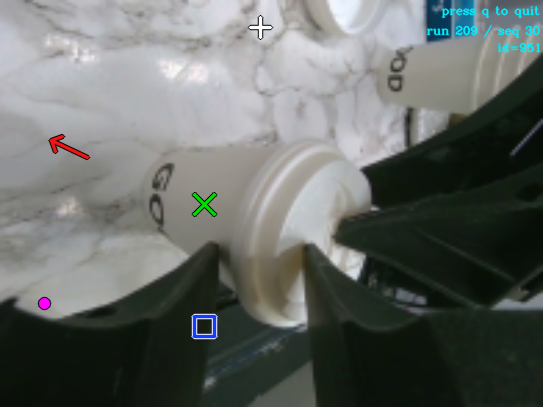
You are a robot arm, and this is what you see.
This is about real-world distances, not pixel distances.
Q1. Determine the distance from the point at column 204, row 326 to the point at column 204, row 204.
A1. Approximately 58 millimetres.

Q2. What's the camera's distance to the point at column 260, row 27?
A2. 251 millimetres or so.

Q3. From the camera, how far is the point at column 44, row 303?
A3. About 184 millimetres.

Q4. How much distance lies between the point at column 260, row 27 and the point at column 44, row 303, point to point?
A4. I get 235 millimetres.

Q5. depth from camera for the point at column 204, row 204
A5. It's about 150 millimetres away.

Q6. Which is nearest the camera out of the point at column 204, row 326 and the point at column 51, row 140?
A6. The point at column 204, row 326 is the nearer one.

